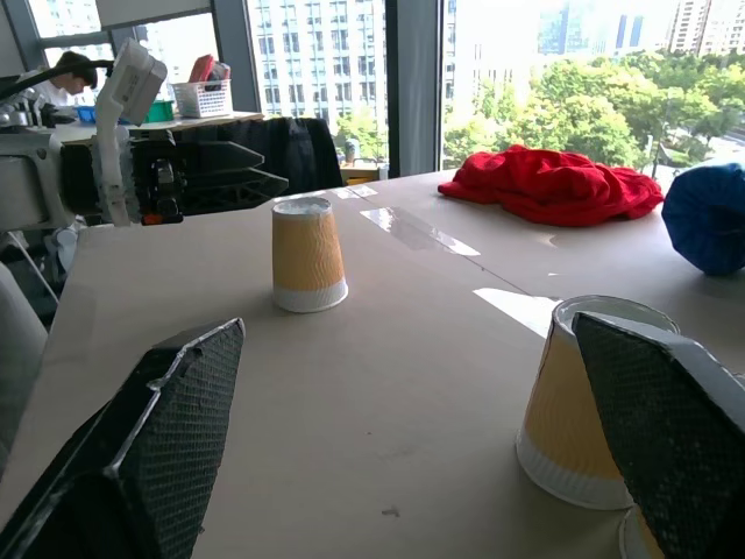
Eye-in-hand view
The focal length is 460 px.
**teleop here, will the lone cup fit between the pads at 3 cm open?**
no

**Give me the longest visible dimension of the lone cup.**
approx. 9.8 cm

